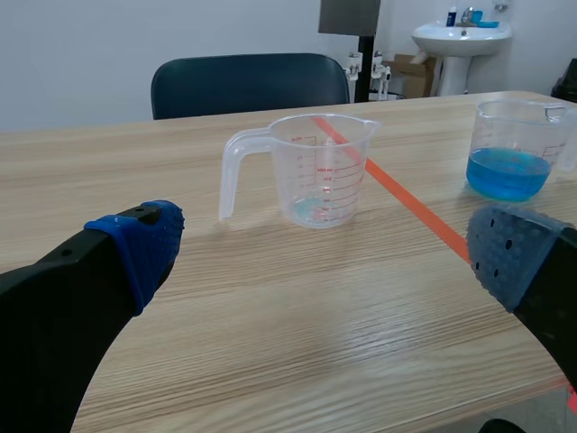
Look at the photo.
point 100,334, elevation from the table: 119 mm
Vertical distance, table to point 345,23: 168 mm
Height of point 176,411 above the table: 0 mm
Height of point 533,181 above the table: 27 mm
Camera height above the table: 183 mm
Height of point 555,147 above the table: 61 mm
